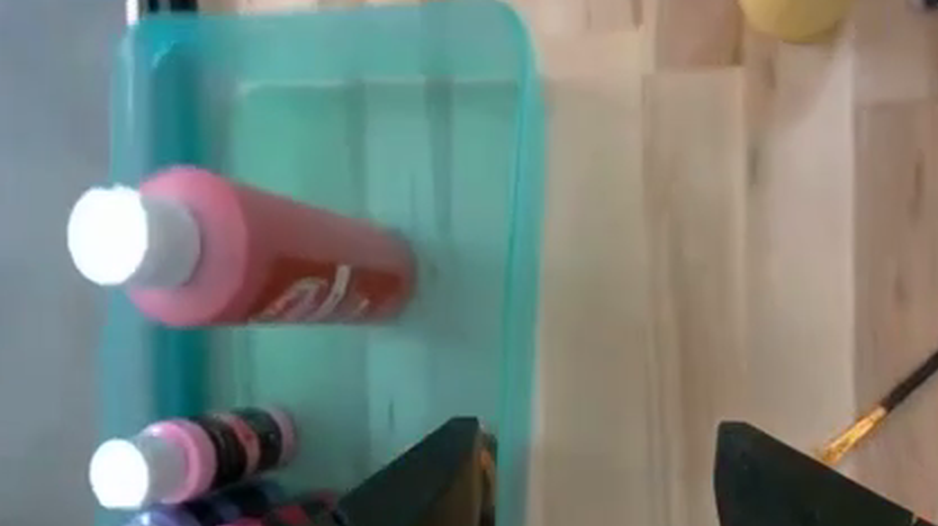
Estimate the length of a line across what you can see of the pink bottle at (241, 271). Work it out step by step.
Actual size ≈ 4.5 cm
Opposite edges: (241, 185), (241, 324)
Size in the image = 324 − 185 = 139 px
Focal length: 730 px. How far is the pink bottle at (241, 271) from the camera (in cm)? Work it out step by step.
Distance = focal length × actual size ÷ size in the image = 730 × 4.5 ÷ 139 = 23.6 cm
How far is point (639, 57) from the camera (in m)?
0.326
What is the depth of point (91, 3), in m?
1.387
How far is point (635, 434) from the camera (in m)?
0.329
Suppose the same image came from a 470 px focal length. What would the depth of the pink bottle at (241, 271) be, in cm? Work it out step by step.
Distance = focal length × actual size ÷ size in the image = 470 × 4.5 ÷ 139 = 15.2 cm
